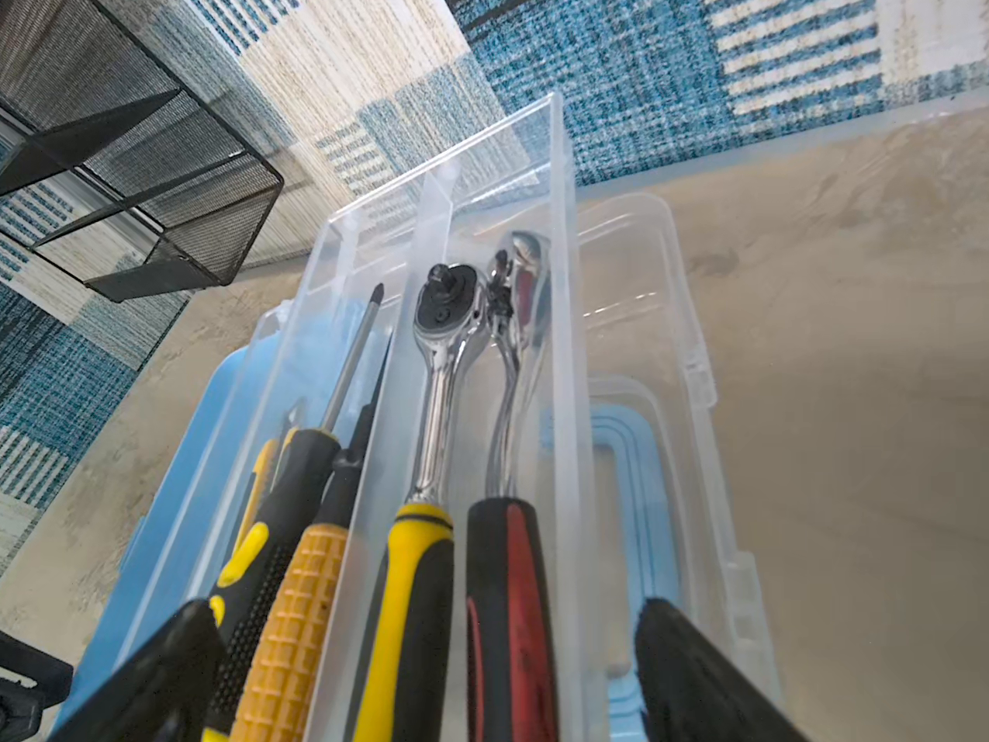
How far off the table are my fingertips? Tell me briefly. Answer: The tips are 13.8 cm up.
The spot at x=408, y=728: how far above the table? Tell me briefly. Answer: Its height is 11.9 cm.
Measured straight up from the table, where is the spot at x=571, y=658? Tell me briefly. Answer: Its height is 11.7 cm.
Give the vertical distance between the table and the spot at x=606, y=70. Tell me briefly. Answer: Its height is 5.4 cm.
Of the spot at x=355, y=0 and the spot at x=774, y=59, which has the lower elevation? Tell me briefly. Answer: The spot at x=774, y=59 is lower.
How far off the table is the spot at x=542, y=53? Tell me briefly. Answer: It's 8.0 cm up.
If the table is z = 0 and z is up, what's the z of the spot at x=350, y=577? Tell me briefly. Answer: It's 12.2 cm up.
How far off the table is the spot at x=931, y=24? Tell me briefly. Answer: It's 1.7 cm up.
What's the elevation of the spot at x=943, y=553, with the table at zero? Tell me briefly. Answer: Its height is 0.0 cm.
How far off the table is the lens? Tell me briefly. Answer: It's 22.1 cm up.
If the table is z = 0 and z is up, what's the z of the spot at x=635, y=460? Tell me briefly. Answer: Its height is 0.0 cm.
